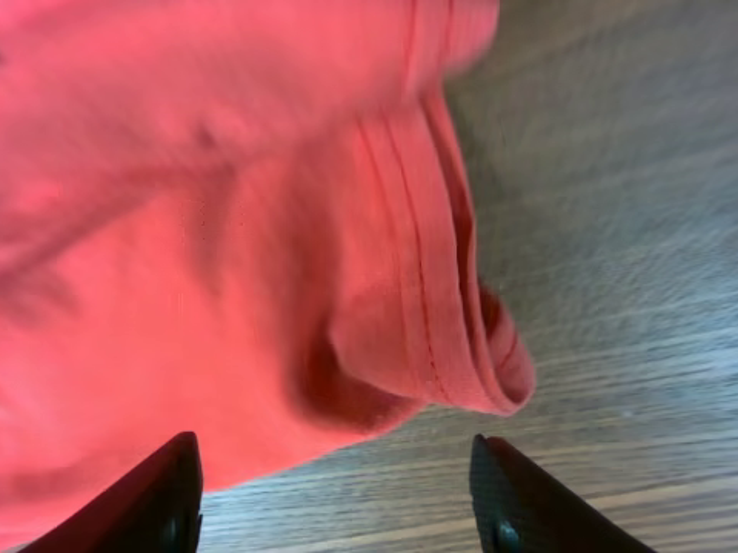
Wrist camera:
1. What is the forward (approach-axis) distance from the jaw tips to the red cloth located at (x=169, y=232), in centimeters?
5.2
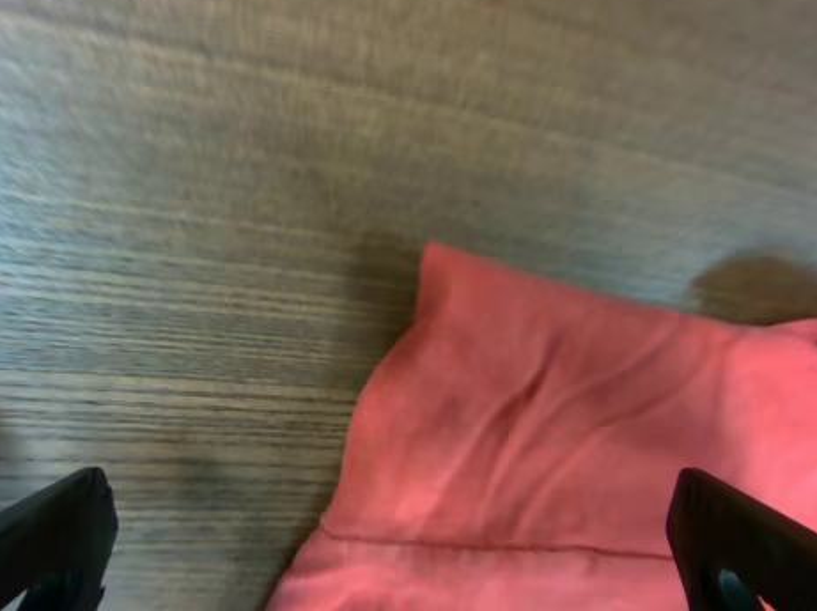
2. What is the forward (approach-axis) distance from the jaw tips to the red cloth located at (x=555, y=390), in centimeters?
4.7
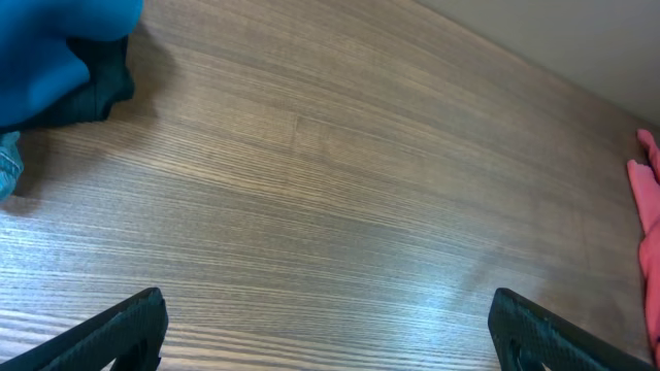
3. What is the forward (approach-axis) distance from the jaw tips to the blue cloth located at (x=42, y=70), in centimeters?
15.3
